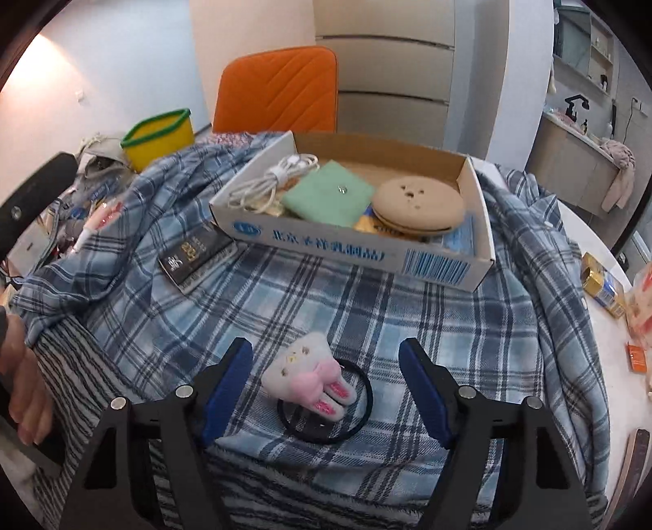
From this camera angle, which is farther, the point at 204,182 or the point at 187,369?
the point at 204,182

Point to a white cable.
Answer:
(273, 179)

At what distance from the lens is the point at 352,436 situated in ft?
0.403

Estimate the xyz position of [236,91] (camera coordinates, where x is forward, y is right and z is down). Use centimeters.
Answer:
(47.4, -22.5, -45.8)

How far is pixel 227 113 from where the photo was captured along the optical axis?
1.700 ft

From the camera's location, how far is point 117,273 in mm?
194

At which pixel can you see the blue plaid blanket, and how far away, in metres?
(326, 302), 0.184 metres

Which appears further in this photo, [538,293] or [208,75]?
[208,75]

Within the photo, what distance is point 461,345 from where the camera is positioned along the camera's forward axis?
0.153m

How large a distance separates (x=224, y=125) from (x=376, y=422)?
70.5 centimetres

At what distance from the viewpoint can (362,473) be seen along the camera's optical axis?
105mm

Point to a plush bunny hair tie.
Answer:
(307, 377)

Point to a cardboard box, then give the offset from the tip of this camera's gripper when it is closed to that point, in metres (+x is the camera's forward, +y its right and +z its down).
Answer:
(359,245), offset (0.051, 0.023, -0.058)

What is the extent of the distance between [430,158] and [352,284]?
203 mm

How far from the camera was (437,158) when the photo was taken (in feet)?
0.876

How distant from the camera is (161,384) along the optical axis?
14.0cm

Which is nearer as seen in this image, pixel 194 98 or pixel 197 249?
pixel 197 249

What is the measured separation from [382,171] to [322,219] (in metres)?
0.138

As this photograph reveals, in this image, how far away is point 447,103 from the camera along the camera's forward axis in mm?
717

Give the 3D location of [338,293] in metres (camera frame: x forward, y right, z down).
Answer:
(0.188, 0.009, 0.014)

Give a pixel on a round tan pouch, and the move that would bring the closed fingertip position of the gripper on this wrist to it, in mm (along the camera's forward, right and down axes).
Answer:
[420,202], offset (59, 76, -96)

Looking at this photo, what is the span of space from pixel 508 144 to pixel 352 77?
0.758 meters

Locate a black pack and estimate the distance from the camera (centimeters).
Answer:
[196,257], 18.9 centimeters
